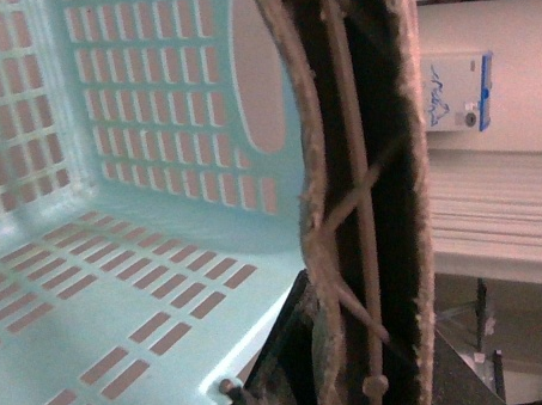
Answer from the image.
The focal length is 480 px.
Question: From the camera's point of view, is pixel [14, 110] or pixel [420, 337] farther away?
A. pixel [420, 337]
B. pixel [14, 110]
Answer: B. pixel [14, 110]

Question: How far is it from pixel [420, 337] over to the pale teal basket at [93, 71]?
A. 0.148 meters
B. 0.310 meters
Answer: B. 0.310 meters

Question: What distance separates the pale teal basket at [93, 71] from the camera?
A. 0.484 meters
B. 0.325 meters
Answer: B. 0.325 meters

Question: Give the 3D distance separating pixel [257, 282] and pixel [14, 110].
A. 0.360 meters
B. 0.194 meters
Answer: B. 0.194 meters

